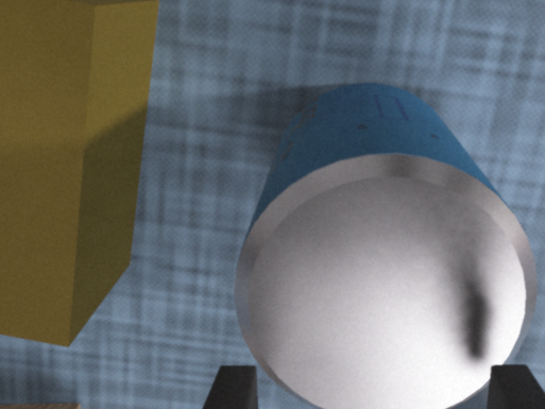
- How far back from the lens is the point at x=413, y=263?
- 0.136 m
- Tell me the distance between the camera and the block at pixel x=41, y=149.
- 0.186 m
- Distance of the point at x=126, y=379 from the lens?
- 0.292 m
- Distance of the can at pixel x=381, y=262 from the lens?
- 0.137 m
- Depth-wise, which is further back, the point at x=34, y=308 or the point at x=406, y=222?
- the point at x=34, y=308
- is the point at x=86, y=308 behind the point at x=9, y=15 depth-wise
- yes
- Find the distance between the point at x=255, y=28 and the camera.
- 0.228 m
